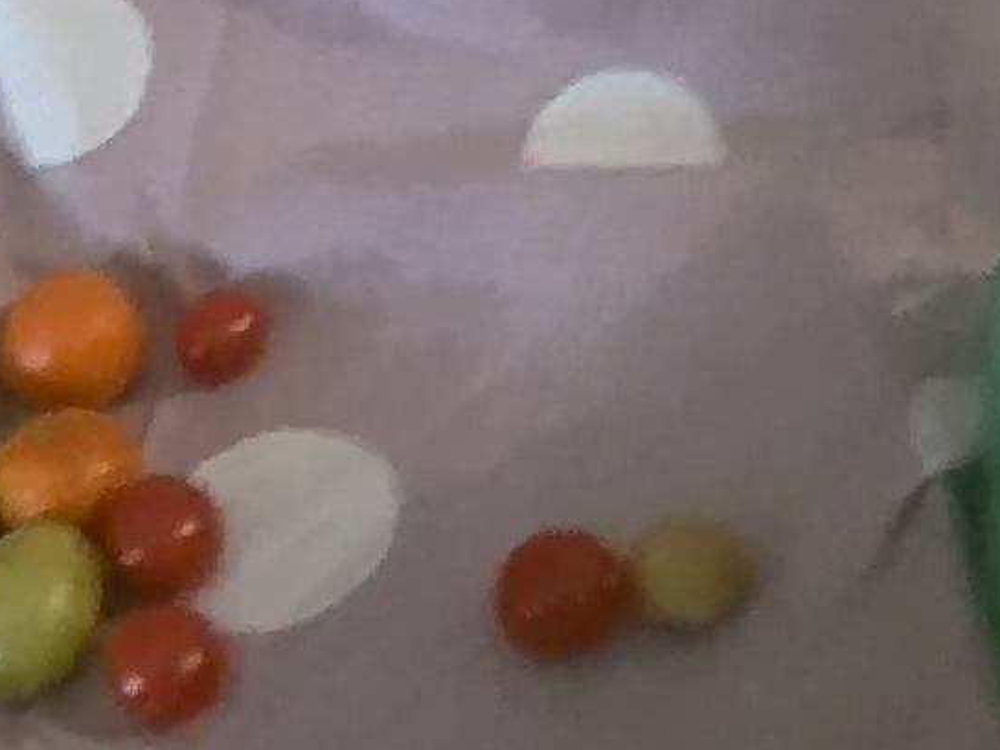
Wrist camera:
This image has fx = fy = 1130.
(1) If this photo were rotated 90 degrees counterclockwise, would the red tomato at (567,592) end up above or below the green fruit at (37,592)?
Solution: above
(2) Keeping the red tomato at (567,592) visible while masking the green fruit at (37,592), from which side of the image should a card slide in: left or right?
Solution: left
